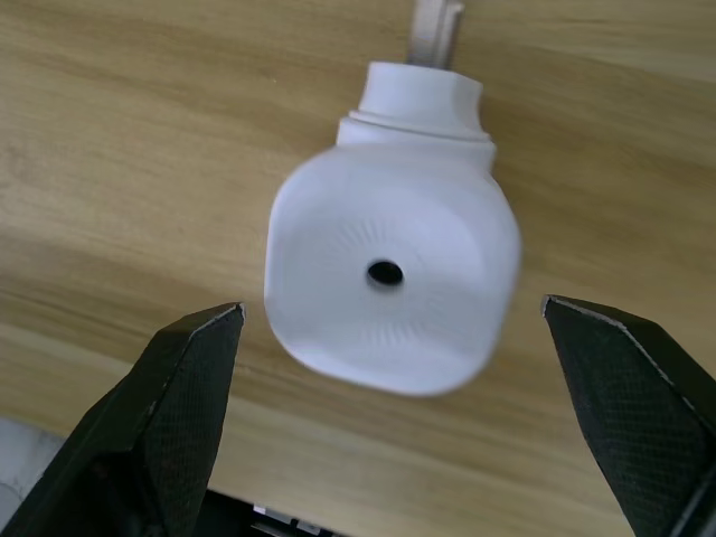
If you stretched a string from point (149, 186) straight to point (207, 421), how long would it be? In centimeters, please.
8.6 cm
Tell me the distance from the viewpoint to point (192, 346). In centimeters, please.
The camera is 7.4 cm from point (192, 346).
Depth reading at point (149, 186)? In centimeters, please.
It's about 13.5 cm away.
